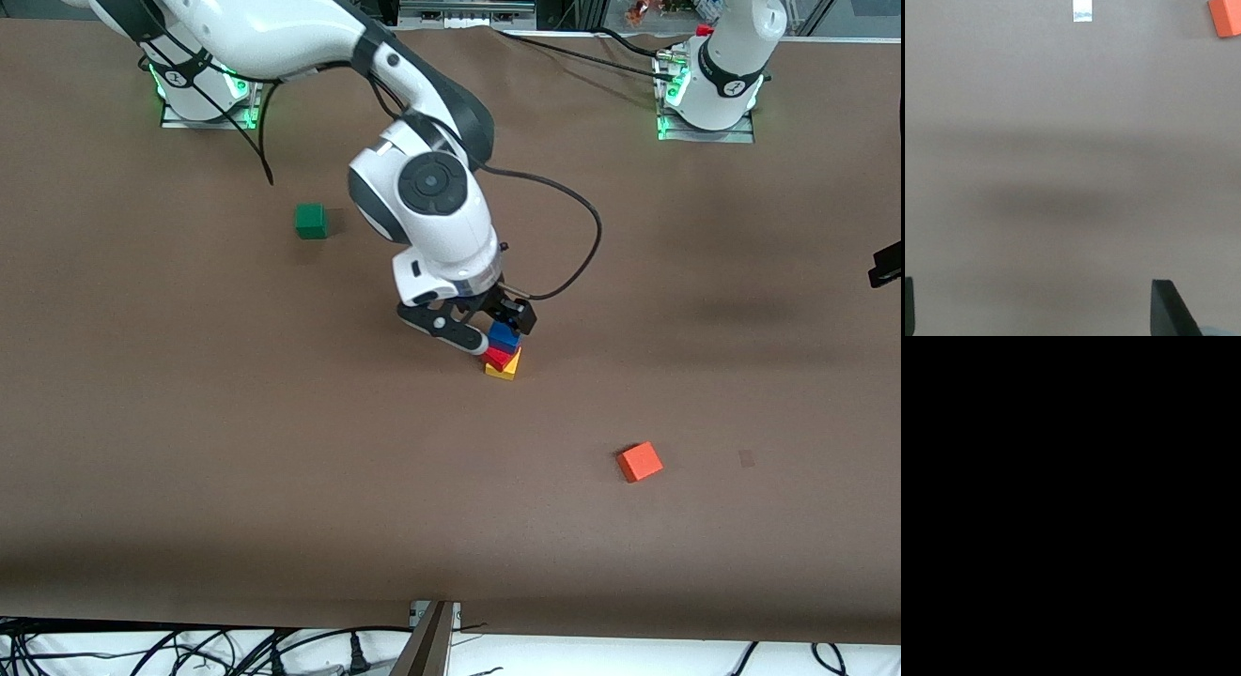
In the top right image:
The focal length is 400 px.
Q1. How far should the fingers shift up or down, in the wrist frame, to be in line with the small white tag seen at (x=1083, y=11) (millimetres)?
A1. up by 190

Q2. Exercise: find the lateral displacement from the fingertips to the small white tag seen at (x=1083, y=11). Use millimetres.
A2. right by 41

